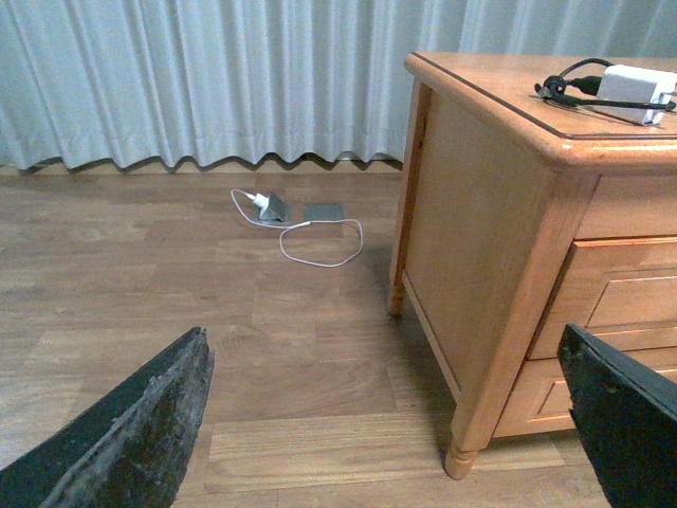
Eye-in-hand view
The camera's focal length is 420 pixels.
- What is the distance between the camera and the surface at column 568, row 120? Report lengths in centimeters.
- 34.6 cm
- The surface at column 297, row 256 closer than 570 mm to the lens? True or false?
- False
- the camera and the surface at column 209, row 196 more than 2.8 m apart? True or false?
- False
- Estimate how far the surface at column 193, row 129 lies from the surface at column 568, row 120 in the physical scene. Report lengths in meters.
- 1.450 m
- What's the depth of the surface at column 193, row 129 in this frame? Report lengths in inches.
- 60.9 in
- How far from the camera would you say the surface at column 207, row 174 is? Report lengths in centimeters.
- 165.9 cm
